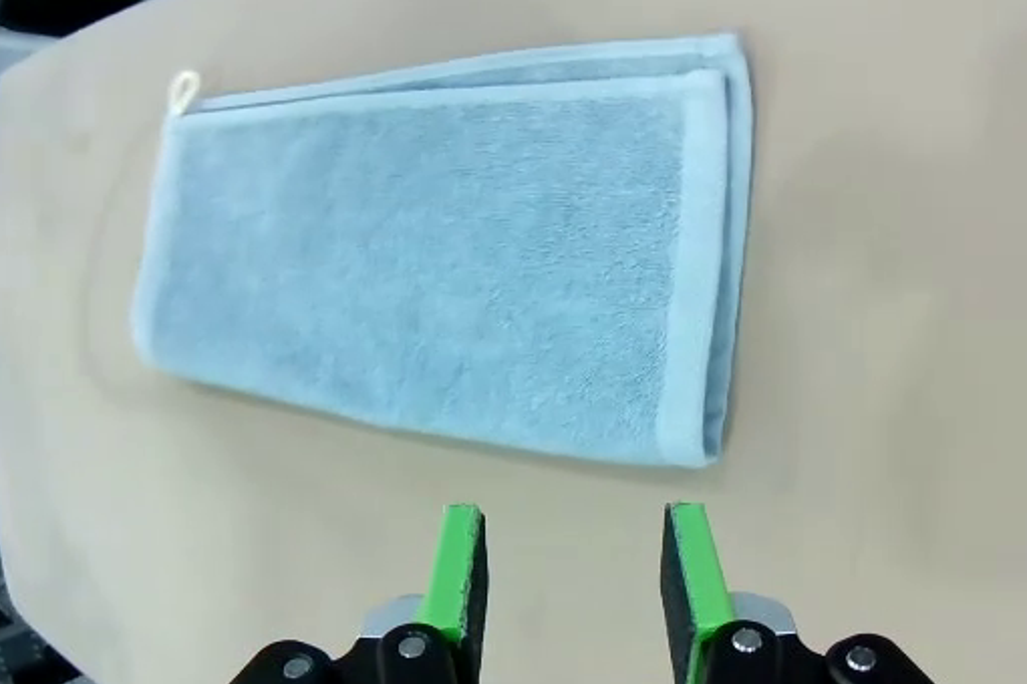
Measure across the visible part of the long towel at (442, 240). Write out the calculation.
True size ≈ 17.9 cm
Edges: (423, 431), (461, 61)
Size in pixels = √((461 - 423)² + (431 - 61)²) = 372 px
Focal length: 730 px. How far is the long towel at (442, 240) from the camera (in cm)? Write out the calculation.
Depth = focal length × true size / size in pixels = 730 × 17.9 / 372 = 35.1 cm
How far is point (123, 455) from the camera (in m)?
0.48
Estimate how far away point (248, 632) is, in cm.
43.2
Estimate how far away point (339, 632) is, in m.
0.39
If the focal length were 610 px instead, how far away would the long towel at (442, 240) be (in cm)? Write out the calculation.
Depth = focal length × true size / size in pixels = 610 × 17.9 / 372 = 29.4 cm
